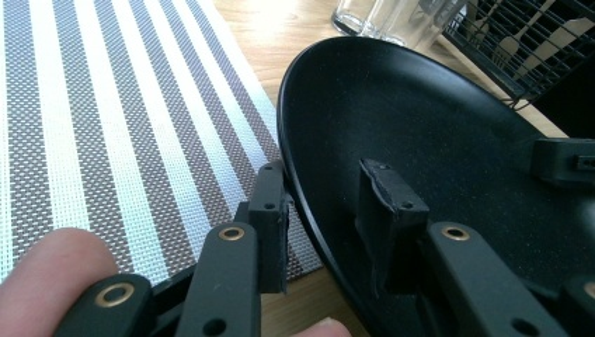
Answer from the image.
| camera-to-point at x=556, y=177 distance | 18.3 centimeters |
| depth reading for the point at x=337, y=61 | 18.3 centimeters |
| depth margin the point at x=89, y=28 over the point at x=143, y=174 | 4.7 centimeters |
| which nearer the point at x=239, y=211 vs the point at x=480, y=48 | The point at x=239, y=211 |
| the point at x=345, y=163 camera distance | 15.6 centimeters |
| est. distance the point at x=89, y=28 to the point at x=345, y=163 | 18.0 centimeters |
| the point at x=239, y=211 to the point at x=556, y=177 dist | 19.8 centimeters |
